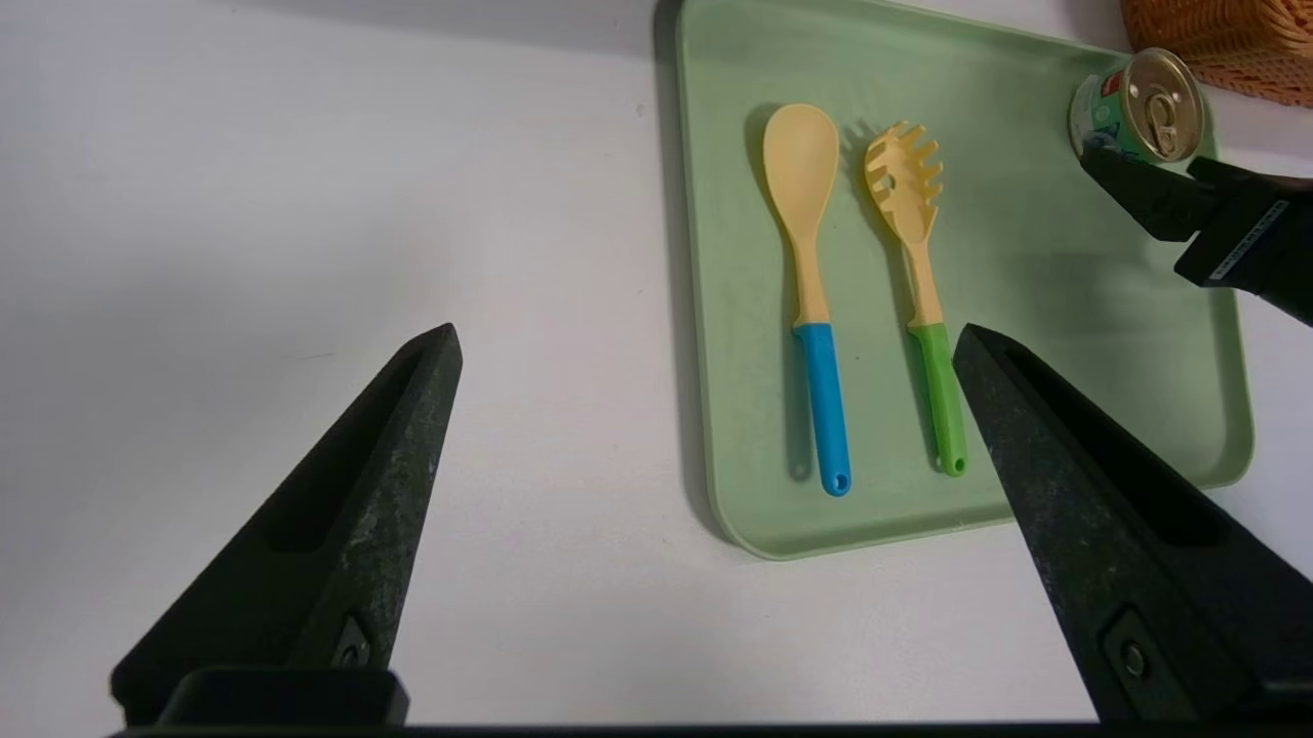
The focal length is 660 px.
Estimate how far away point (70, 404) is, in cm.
21.3
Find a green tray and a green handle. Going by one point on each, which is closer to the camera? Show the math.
Green tray: pixel (1055, 275), depth ≈ 37.3 cm
Green handle: pixel (931, 334), depth ≈ 32.2 cm
Depths: 32.2 < 37.3
Answer: green handle
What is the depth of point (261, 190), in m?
0.238
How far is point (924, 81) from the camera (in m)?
0.353
